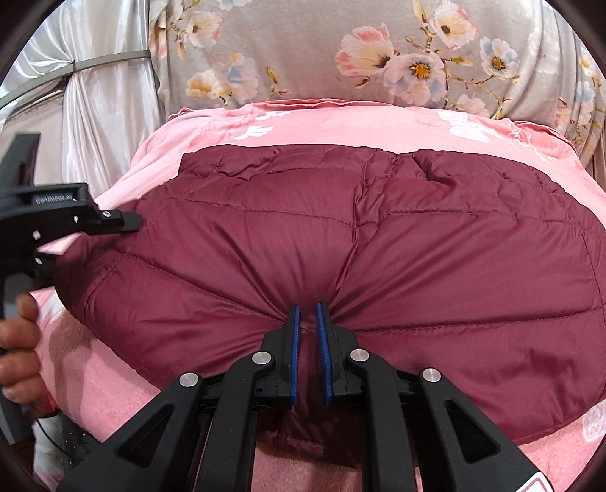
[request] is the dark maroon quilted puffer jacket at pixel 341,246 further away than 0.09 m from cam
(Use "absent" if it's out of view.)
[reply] yep
